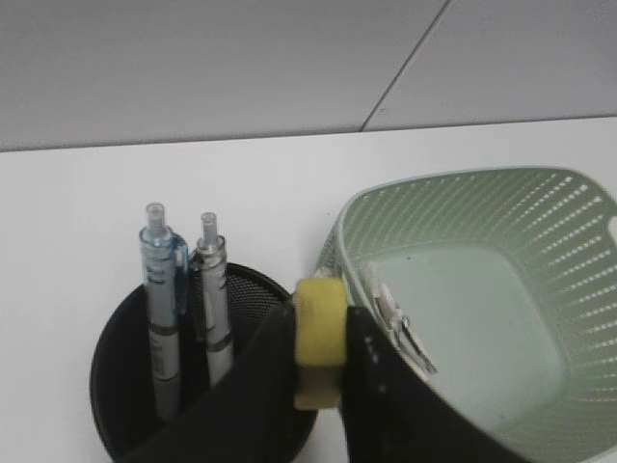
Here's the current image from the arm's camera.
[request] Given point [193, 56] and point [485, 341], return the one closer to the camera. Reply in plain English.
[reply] That's point [193, 56].
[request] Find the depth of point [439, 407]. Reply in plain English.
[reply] It's 7.5 centimeters away.
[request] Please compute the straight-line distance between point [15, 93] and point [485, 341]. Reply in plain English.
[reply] That's roughly 32.2 centimeters.
